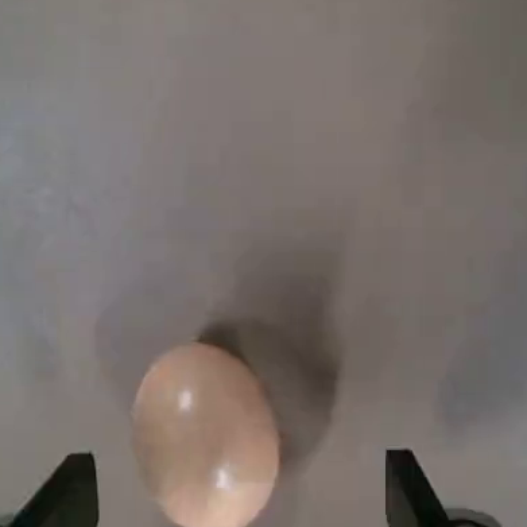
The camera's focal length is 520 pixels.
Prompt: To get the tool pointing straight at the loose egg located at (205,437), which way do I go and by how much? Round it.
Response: In the plane perpendicular to the gripper's axis, the tool must move to align with the loose egg located at (205,437) by 1 cm to the left and 1 cm up.

